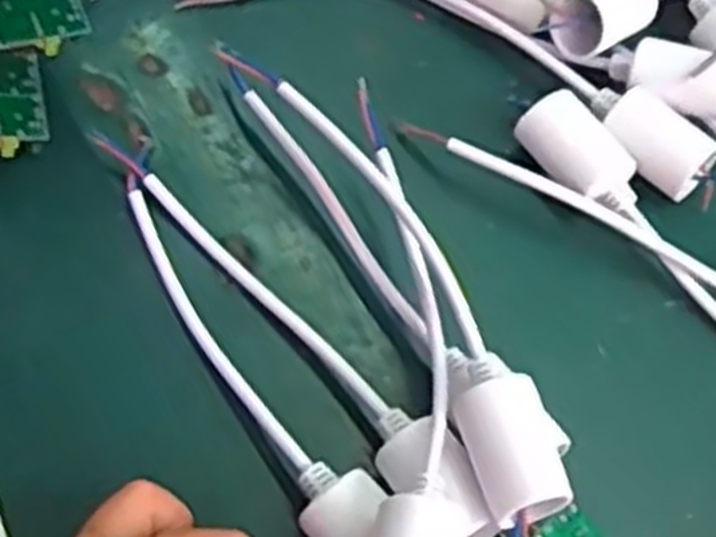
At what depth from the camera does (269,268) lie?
41.6 centimetres

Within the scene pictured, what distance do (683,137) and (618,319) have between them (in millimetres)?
79

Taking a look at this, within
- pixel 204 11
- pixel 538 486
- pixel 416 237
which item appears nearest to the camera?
pixel 538 486

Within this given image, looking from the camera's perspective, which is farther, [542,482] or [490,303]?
[490,303]

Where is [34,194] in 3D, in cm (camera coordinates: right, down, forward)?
(-12.5, -2.8, 42.3)

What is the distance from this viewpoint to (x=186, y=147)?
0.442 metres

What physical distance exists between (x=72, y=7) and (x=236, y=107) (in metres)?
0.075

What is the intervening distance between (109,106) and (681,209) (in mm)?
239

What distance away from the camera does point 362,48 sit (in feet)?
1.588

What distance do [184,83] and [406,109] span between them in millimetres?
95

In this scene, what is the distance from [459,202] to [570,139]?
51 millimetres

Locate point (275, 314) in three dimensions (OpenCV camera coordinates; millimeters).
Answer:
(-31, 17, 402)

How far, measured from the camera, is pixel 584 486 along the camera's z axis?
0.372 metres

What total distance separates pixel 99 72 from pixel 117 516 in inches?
7.79

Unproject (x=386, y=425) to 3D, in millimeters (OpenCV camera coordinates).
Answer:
(10, 54, 369)

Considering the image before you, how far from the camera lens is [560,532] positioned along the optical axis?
354 millimetres

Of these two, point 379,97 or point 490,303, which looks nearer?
point 490,303

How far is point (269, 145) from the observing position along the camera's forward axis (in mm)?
446

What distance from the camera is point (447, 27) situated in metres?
0.490

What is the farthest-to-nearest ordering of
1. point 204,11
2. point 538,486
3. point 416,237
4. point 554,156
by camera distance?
1. point 204,11
2. point 554,156
3. point 416,237
4. point 538,486

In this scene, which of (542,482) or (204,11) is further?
(204,11)

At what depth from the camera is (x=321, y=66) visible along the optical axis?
48.0 centimetres

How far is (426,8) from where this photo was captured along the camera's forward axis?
492mm
